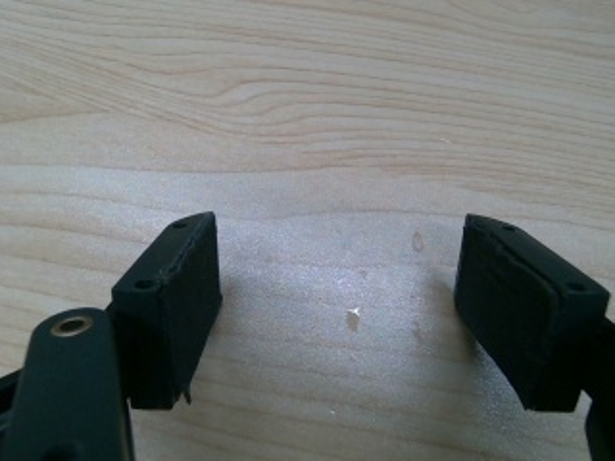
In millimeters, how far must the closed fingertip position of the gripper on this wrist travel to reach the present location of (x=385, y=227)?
16

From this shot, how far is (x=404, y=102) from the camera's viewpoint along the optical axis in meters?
0.140

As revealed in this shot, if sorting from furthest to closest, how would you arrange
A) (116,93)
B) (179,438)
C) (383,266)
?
1. (116,93)
2. (383,266)
3. (179,438)

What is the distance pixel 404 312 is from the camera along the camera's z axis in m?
0.105

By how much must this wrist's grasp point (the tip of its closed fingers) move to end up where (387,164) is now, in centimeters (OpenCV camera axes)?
(1.6, -2.7, 1.5)

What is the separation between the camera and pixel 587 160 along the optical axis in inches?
5.11

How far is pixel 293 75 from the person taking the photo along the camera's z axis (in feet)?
0.477

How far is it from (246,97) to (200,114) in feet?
0.054

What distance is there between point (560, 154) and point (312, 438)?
11.2cm

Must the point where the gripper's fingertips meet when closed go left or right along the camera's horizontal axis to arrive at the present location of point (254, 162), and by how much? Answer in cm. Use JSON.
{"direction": "left", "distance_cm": 2.4}

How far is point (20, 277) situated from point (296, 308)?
0.239ft

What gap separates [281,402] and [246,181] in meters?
0.062

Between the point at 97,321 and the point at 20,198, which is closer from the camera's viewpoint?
the point at 97,321

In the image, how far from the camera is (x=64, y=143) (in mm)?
130

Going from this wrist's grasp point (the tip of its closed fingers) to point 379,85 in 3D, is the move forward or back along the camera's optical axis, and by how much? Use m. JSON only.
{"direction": "forward", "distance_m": 0.032}

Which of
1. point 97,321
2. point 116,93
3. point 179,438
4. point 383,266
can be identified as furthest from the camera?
point 116,93

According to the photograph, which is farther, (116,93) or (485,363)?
(116,93)

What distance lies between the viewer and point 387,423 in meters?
0.093

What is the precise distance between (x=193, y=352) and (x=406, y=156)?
0.087 metres

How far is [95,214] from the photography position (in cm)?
11.7

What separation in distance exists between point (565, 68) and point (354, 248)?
0.108 metres

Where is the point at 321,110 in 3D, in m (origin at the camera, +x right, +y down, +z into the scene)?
(0.005, -0.040, 0.138)

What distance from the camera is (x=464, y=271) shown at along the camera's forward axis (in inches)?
3.50

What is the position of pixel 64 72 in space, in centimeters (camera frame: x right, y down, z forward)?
(-8.5, -5.6, 14.5)

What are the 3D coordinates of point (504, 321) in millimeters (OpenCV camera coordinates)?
(36, 17, 76)

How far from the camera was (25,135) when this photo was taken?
13.1 centimetres

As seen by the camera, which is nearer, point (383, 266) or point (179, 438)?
point (179, 438)
